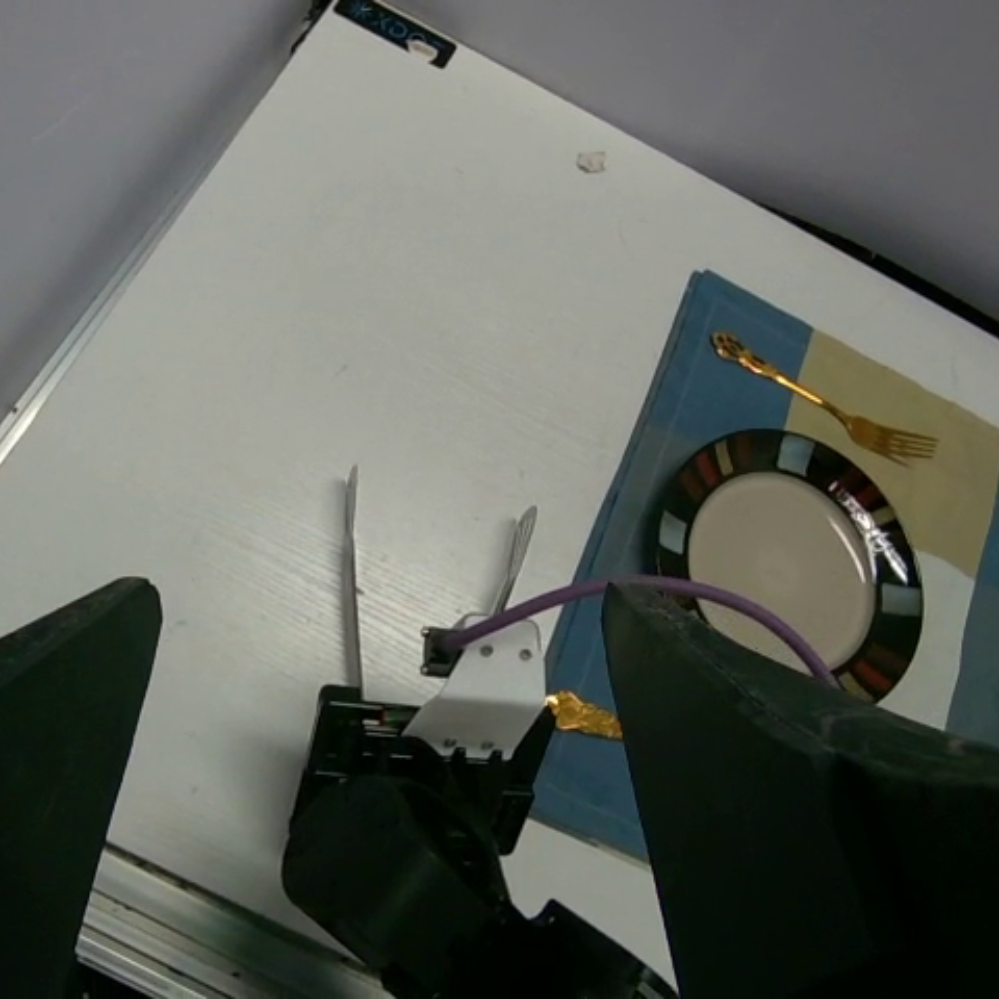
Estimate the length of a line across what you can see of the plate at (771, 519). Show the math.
Physical size: about 21.6 cm
Opposite edges: (680, 470), (920, 620)
Size in pixels = sqrt((920 - 680)^2 + (620 - 470)^2) = 283 px
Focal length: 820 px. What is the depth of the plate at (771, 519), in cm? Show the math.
Depth = focal length * physical size / size in pixels = 820 * 21.6 / 283 = 62.6 cm
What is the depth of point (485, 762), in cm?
41.8
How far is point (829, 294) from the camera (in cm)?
72.6
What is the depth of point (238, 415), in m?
0.585
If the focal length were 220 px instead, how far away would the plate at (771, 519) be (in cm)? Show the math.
Depth = focal length * physical size / size in pixels = 220 * 21.6 / 283 = 16.8 cm
